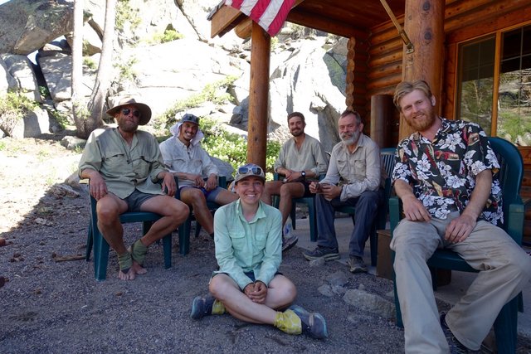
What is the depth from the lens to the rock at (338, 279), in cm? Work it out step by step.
Edges: (325, 278), (348, 278)
Real size across the view: about 19.8 cm
Size in pixels = 348 - 325 = 23 px
Focal length: about 390 px
Depth = focal length * real size / size in pixels = 390 * 19.8 / 23 = 335.7 cm
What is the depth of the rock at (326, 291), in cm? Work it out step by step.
Edges: (317, 289), (332, 289)
Real size across the view: about 12.2 cm
Size in pixels = 332 - 317 = 15 px
Depth = focal length * real size / size in pixels = 390 * 12.2 / 15 = 317.2 cm
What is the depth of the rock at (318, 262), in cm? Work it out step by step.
Edges: (308, 264), (325, 260)
Real size across the view: about 17.0 cm
Size in pixels = sqrt((325 - 308)^2 + (264 - 260)^2) = 17 px
Depth = focal length * real size / size in pixels = 390 * 17.0 / 17 = 390.0 cm
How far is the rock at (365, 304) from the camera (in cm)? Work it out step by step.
Edges: (343, 295), (394, 313)
Real size across the view: about 38.8 cm
Size in pixels = sqrt((394 - 343)^2 + (313 - 295)^2) = 54 px
Depth = focal length * real size / size in pixels = 390 * 38.8 / 54 = 280.2 cm
